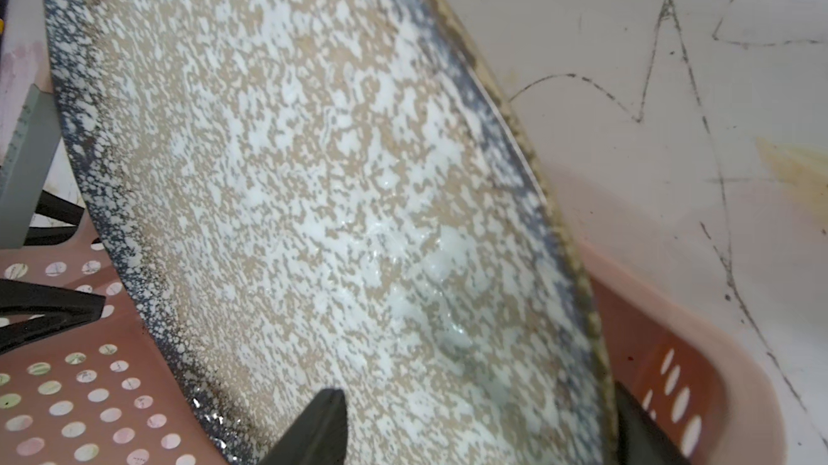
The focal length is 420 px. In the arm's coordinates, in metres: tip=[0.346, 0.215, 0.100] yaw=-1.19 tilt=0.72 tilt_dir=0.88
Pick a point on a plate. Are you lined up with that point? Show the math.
Plate: at (326, 216)
Spot straight below the gripper: (492, 387)
Error right in the picture ≈ -0.050 m
Error up in the picture ≈ 0.043 m
Picture right, in the arm's axes = (cos(yaw), sin(yaw)) = (cos(-1.19), sin(-1.19)) = (0.372, -0.928)
Picture up, in the arm's axes = (-sin(yaw), cos(yaw)) = (0.928, 0.372)
Move = error right * picture right + error up * picture up = -0.050 * (0.372, -0.928) + 0.043 * (0.928, 0.372) = (0.021, 0.062) m
Goal = tip + move = (0.346, 0.215) + (0.021, 0.062) = (0.367, 0.277) m
Length of the move = sqrt(0.021^2 + 0.062^2) = 0.065 m
Lined up (within 0.02 m)? 0.065 >= 0.02, so no
